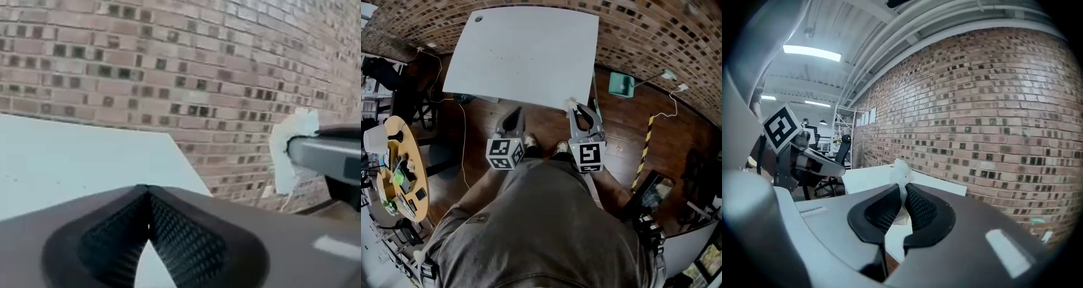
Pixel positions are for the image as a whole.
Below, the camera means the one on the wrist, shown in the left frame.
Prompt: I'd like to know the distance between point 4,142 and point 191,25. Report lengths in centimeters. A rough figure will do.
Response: 80 cm.

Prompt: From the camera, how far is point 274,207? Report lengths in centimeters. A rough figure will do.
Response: 137 cm.

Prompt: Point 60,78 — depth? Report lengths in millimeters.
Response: 588 mm.

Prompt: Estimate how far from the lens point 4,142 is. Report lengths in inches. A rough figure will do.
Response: 16 in.

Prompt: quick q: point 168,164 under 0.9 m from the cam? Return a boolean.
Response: True

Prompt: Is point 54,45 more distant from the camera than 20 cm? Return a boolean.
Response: True

